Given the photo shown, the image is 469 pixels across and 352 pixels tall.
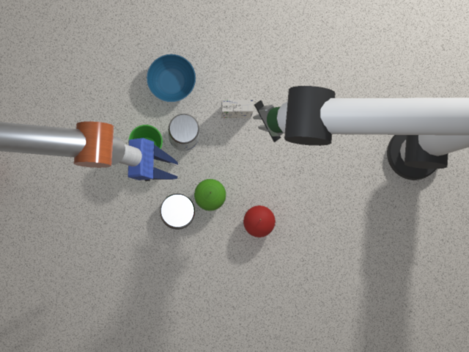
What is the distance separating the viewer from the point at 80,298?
9.482 feet

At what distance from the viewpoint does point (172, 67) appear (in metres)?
2.975

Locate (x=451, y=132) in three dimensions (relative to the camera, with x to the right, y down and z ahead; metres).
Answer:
(0.446, -0.090, 2.469)

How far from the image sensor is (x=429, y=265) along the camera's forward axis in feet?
9.644

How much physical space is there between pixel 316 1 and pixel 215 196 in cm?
56.9

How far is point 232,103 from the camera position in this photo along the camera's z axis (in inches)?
113.81

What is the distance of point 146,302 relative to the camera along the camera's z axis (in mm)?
2896

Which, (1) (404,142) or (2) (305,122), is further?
(1) (404,142)

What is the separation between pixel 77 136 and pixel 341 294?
2.819 feet

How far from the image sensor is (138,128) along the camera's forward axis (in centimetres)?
286.8

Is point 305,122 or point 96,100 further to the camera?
point 96,100

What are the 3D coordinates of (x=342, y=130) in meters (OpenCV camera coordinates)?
(0.228, -0.095, 2.534)

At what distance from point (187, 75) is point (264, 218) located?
0.411 meters

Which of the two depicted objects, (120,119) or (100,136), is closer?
(100,136)

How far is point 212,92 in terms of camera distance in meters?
2.976

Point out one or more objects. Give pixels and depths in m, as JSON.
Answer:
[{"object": "can", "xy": [183, 132], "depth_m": 2.847}]

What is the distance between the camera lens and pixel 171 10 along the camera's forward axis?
9.847 feet

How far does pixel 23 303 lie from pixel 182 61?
704 millimetres
